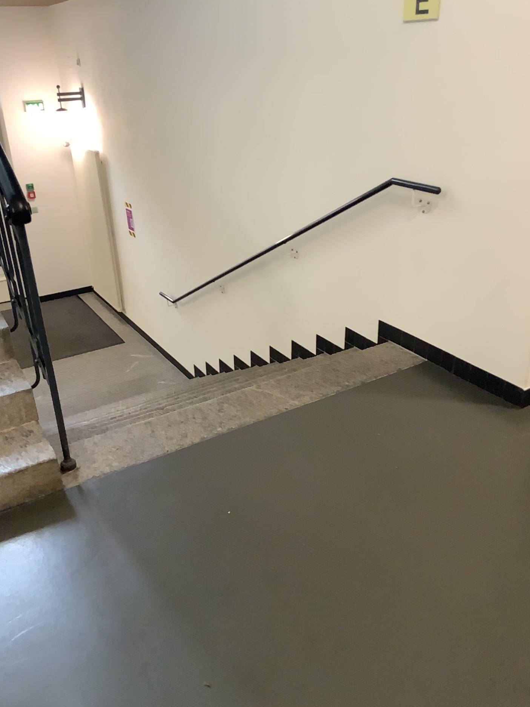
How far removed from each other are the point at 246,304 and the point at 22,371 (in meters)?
2.43

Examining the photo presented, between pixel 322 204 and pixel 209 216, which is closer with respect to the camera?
pixel 322 204

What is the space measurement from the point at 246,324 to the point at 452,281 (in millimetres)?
2212

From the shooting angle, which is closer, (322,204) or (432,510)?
(432,510)

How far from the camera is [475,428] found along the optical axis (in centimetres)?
260

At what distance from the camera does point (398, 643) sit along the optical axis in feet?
5.45

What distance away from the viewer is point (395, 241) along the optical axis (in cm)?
316

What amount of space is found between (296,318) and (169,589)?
8.47 ft

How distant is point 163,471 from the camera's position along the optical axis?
2.39 metres

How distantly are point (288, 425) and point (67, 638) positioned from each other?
1268 mm

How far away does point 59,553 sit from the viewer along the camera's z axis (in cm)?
199

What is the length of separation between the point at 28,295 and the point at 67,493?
0.89m

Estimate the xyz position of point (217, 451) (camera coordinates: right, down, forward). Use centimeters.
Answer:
(-20, 41, 251)

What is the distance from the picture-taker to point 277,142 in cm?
383

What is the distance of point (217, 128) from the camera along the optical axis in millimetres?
4455

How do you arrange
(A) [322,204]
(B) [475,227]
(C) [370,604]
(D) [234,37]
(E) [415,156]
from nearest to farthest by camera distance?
1. (C) [370,604]
2. (B) [475,227]
3. (E) [415,156]
4. (A) [322,204]
5. (D) [234,37]

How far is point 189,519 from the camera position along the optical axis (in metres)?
2.13

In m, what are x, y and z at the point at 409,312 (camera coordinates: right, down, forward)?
(0.78, -0.22, 3.21)

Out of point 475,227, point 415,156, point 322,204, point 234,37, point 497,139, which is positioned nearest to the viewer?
point 497,139

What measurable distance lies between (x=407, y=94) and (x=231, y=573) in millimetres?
2265

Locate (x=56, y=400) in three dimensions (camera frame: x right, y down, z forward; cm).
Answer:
(-83, 19, 239)

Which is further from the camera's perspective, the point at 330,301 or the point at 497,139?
the point at 330,301

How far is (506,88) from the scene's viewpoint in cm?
237
